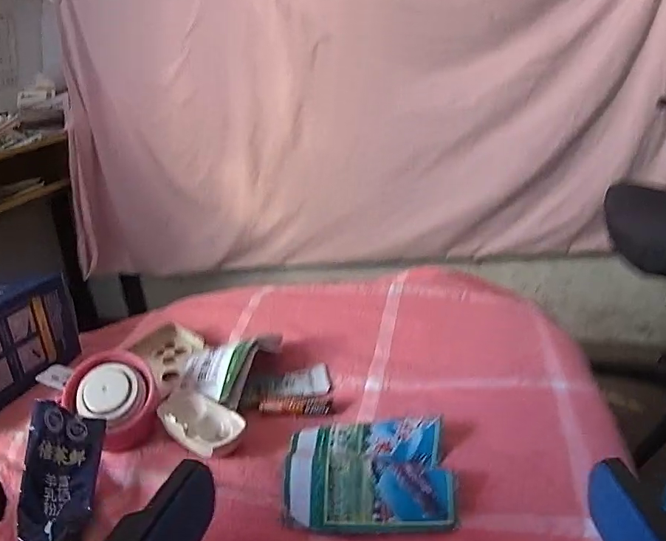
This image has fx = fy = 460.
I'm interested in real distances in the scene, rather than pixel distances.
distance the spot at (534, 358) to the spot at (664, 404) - 88.7 cm
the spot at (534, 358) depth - 23.8 cm
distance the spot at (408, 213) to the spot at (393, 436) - 98.0 cm
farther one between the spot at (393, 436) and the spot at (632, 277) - the spot at (632, 277)
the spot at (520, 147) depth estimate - 97.6 cm
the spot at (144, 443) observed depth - 20.6 cm
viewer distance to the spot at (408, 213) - 111.5 cm
